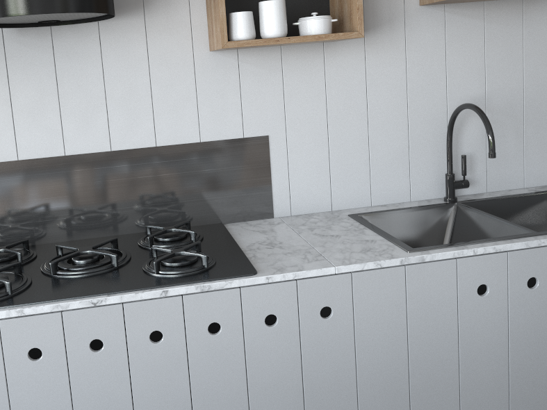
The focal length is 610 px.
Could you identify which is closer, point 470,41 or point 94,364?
point 94,364

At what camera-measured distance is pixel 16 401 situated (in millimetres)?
1543

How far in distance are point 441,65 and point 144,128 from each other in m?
1.09

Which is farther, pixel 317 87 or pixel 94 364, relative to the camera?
pixel 317 87

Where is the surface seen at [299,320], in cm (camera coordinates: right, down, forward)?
(7, 31, 170)

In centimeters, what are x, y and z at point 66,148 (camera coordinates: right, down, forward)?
(-69, -19, 198)

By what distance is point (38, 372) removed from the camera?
154cm

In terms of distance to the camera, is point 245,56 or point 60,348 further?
point 245,56

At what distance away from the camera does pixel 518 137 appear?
2.39 m

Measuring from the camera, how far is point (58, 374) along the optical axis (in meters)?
1.56

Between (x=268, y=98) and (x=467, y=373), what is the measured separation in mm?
1048

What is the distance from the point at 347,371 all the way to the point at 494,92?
1.21 m

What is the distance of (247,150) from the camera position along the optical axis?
214cm

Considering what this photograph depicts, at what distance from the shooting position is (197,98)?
207 centimetres

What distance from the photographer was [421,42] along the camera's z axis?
222cm

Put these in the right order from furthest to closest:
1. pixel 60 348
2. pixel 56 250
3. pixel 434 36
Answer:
pixel 434 36 > pixel 56 250 > pixel 60 348

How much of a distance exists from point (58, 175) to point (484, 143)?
5.08 feet

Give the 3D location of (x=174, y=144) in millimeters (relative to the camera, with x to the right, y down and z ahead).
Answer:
(-339, -204, 2069)

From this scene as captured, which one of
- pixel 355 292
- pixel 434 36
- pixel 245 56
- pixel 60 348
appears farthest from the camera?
pixel 434 36

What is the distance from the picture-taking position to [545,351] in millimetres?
1908

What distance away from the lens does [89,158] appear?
2007 mm

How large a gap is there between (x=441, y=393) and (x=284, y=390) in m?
0.46

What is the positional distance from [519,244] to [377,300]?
0.44 metres
